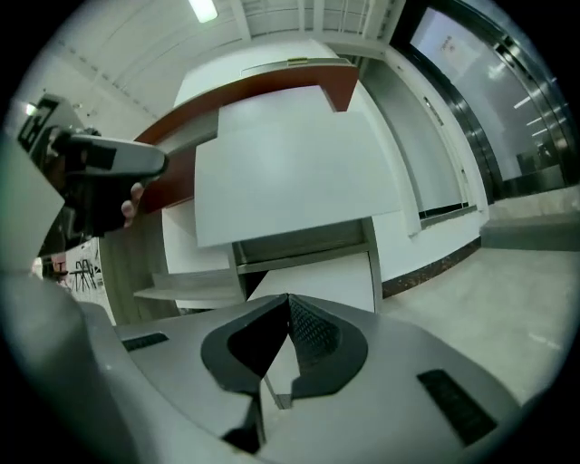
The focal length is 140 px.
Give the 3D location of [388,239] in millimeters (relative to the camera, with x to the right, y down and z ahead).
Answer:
(496, 48, 603)

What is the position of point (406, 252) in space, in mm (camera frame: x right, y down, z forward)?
(621, 119, 595)

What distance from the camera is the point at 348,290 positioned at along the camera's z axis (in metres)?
0.187

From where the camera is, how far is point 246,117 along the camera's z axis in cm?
18.7

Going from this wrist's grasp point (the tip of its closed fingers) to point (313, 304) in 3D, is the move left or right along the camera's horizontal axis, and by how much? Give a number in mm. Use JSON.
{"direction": "right", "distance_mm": 23}

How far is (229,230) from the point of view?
12.3 cm

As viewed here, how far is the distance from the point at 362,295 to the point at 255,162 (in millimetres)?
234

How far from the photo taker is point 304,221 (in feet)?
0.393

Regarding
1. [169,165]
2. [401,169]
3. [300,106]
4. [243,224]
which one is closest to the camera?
[243,224]

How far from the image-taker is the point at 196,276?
43.8 centimetres

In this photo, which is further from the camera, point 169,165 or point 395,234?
point 395,234

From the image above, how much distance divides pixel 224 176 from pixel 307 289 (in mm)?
182

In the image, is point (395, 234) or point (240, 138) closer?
point (240, 138)

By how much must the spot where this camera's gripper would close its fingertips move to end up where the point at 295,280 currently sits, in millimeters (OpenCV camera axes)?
(15, 20, 84)

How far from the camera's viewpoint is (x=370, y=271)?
0.611 feet

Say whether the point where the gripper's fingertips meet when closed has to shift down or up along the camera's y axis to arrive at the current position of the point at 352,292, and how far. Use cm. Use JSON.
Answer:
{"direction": "down", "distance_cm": 4.2}

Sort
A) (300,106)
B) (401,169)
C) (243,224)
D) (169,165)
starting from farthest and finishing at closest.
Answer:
(401,169)
(169,165)
(300,106)
(243,224)

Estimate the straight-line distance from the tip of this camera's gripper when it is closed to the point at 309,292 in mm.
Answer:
97

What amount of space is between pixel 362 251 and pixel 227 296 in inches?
13.11

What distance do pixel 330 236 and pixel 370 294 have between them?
11.4 cm

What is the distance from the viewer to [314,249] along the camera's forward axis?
0.200 metres

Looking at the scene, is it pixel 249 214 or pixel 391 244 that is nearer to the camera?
pixel 249 214

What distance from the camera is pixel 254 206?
4.88 inches

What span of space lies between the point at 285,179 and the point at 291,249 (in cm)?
10.9

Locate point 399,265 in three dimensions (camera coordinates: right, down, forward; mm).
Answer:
(573, 189, 594)

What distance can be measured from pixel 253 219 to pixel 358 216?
0.097 metres

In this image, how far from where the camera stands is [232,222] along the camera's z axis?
12.4 centimetres
